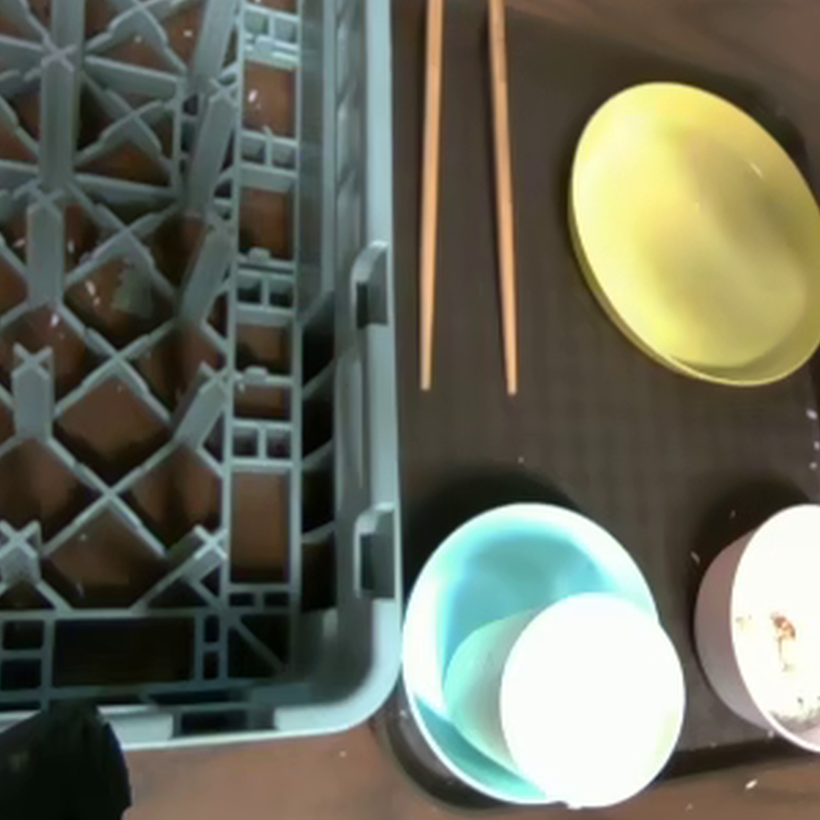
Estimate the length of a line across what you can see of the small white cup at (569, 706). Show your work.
Real span ≈ 7.2 cm
Edge pixels: (539, 613), (601, 803)
Span in pixels = sqrt((601 - 539)^2 + (803 - 613)^2) = 200 px
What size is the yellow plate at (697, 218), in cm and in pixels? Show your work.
Real span ≈ 18.5 cm
Edge pixels: (618, 94), (780, 378)
Span in pixels = sqrt((780 - 618)^2 + (378 - 94)^2) = 327 px
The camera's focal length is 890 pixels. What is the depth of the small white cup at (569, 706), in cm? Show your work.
Depth = focal length * real span / span in pixels = 890 * 7.2 / 200 = 32.0 cm
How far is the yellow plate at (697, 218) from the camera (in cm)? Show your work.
Depth = focal length * real span / span in pixels = 890 * 18.5 / 327 = 50.4 cm
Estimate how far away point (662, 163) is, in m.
0.52
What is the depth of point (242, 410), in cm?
37.0
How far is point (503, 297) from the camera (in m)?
0.45
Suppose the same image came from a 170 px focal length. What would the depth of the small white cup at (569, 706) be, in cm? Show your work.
Depth = focal length * real span / span in pixels = 170 * 7.2 / 200 = 6.1 cm
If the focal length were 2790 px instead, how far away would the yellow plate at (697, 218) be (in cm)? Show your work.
Depth = focal length * real span / span in pixels = 2790 * 18.5 / 327 = 157.8 cm
